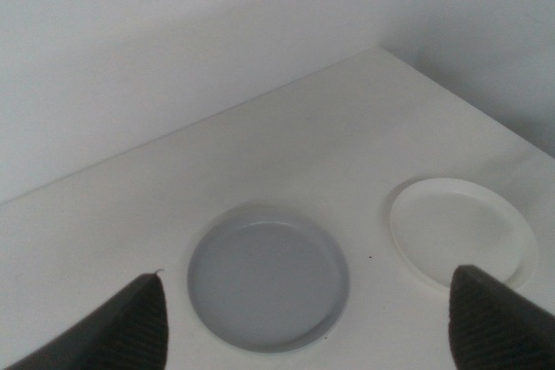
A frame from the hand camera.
| the grey bowl at (267, 285) forward separation from the gripper tips along the tool axis | 0.367 m. |
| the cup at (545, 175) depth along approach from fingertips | No cup visible. |
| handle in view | No. |
